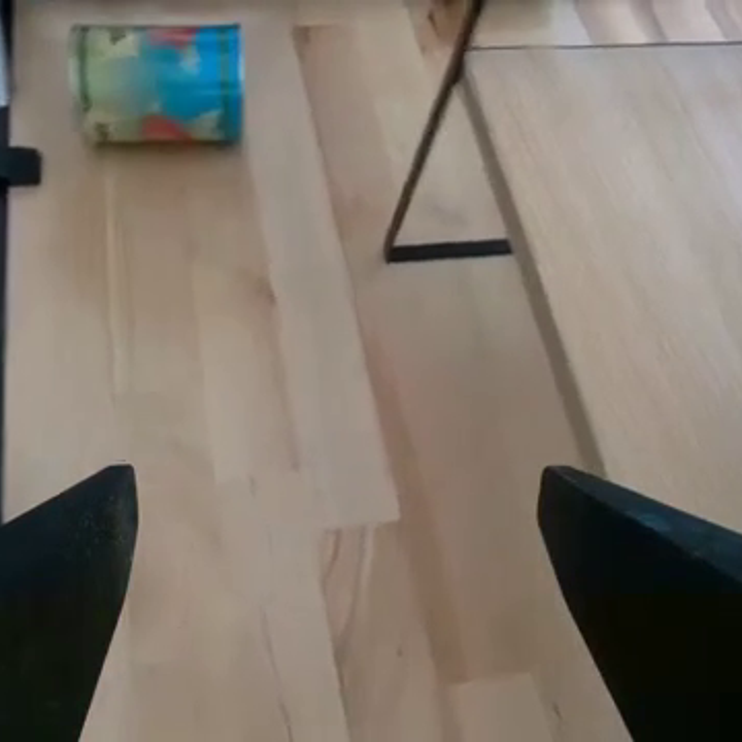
How far forward of the tool tip is the can at (155, 73), along the tool axis? Answer in a sentence.
Answer: For the fingertips to be even with the can at (155, 73), the arm must advance 0.338 meters.
Checking alignment with the can at (155, 73): does the arm go left or right? Answer in a sentence.
Answer: In the photo, the can at (155, 73) is found to the left of the gripper.
